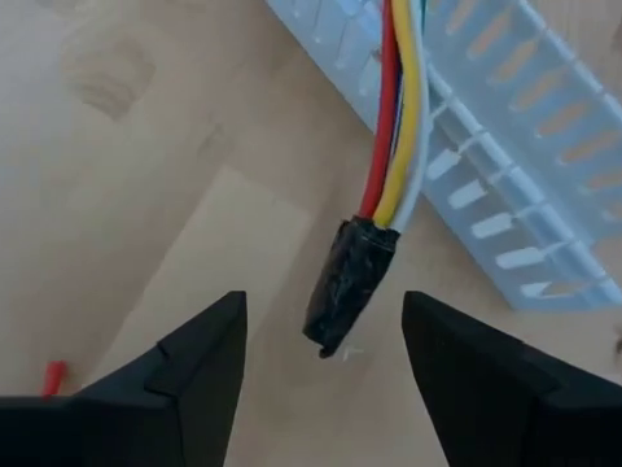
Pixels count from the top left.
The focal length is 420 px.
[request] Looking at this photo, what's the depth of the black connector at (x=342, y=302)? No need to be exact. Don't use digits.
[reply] Eleven centimetres.
